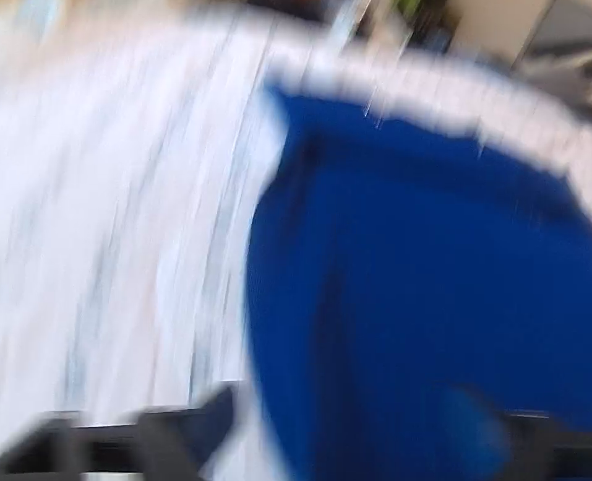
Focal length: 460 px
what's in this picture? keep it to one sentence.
a blurry close view of a deep blue piece of cloth lying on a pale, streaky surface, with dark gripper parts at the bottom edge.
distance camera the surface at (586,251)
0.447 m
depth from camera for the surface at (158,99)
0.447 m
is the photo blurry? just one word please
yes
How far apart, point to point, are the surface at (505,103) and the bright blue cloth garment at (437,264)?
0.682 m
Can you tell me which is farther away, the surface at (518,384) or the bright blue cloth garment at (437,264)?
the bright blue cloth garment at (437,264)
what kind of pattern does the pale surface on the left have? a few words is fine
faint greyish streaks
